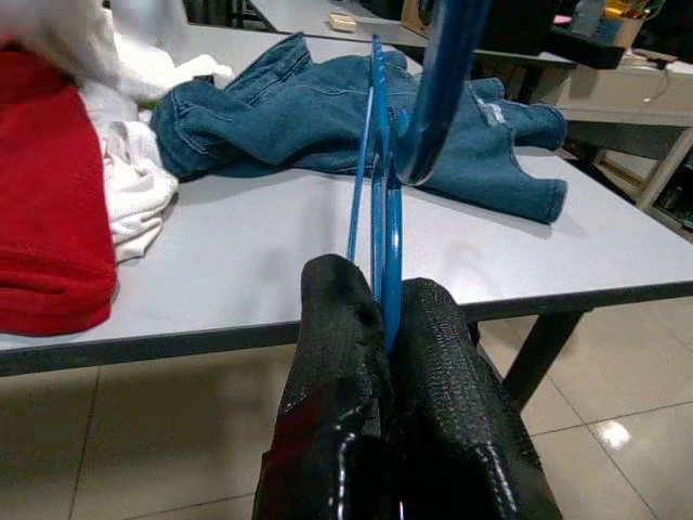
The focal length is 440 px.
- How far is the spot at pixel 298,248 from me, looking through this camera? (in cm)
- 26.0 centimetres
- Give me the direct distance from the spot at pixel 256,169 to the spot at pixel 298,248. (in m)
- 0.098 metres
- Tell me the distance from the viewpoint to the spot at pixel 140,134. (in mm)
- 269 millimetres
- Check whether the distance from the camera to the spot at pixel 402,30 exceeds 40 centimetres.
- yep
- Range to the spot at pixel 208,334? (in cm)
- 20.0 centimetres
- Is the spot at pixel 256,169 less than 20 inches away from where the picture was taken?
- yep
